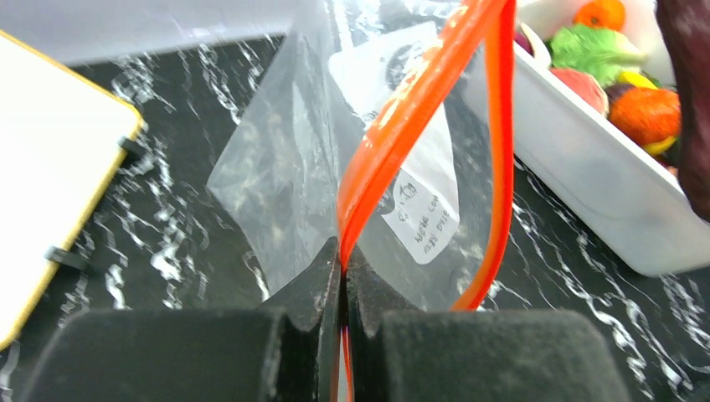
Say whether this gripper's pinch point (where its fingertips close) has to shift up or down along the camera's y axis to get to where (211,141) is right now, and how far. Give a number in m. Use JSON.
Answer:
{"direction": "up", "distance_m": 0.103}

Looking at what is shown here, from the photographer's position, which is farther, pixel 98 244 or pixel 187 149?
pixel 187 149

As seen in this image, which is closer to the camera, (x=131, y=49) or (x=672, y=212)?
(x=672, y=212)

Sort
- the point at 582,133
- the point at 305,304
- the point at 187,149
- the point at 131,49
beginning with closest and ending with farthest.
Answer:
the point at 305,304 → the point at 582,133 → the point at 187,149 → the point at 131,49

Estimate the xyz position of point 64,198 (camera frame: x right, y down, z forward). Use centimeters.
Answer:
(-29.9, -0.7, 37.7)

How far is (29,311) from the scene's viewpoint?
35.5cm

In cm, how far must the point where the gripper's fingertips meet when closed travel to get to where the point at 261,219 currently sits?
30.9

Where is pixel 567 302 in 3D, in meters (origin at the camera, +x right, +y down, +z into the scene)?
(0.270, 0.121, 0.442)

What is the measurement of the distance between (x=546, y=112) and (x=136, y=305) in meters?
0.525

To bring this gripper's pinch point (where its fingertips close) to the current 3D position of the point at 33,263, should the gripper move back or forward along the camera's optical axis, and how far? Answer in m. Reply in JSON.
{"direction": "forward", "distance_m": 0.194}

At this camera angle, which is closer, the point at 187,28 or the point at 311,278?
the point at 311,278

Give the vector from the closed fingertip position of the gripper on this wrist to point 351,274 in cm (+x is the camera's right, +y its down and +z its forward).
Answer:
(0.3, 0.1, -4.5)

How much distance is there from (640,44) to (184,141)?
706mm

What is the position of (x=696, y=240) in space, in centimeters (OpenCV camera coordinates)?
(37.1, 3.9, 38.2)

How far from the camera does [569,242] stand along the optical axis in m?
0.487

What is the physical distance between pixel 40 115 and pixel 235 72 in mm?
257

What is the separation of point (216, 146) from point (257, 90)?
0.119m

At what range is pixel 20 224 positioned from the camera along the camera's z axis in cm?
34.6

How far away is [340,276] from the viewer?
0.114 m

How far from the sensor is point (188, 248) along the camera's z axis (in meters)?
0.410

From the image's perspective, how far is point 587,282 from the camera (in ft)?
1.510

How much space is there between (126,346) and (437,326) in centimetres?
2.9

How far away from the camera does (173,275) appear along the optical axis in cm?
39.3

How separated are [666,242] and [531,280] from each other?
0.494 ft

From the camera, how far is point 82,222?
15.05 inches

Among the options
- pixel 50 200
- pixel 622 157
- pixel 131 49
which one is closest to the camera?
pixel 50 200

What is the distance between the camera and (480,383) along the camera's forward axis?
0.030 m
